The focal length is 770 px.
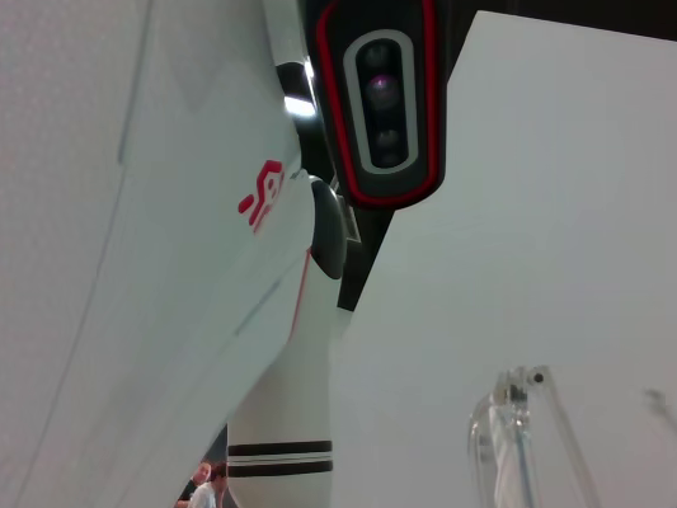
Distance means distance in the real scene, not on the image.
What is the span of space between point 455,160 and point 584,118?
166mm

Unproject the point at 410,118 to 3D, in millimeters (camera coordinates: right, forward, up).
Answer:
(27, 282, 50)

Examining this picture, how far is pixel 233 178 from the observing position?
0.859 ft

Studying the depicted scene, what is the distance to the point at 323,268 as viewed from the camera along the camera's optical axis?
44.2 cm

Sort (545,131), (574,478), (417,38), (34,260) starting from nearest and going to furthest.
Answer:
(34,260) < (417,38) < (574,478) < (545,131)

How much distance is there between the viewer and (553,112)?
97.2cm

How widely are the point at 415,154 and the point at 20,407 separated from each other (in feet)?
0.552

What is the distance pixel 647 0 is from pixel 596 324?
1371 millimetres

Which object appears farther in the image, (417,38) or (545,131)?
(545,131)

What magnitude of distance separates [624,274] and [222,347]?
65.6 centimetres

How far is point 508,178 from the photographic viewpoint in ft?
3.116

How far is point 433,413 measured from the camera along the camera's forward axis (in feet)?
2.786

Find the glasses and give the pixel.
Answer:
(517, 466)

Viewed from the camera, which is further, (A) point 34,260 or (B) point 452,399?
(B) point 452,399

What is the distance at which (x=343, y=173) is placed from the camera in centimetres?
30.7

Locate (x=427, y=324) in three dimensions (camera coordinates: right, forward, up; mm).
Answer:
(104, 895, -82)

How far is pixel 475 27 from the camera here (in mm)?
1049

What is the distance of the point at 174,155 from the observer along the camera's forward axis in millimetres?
227
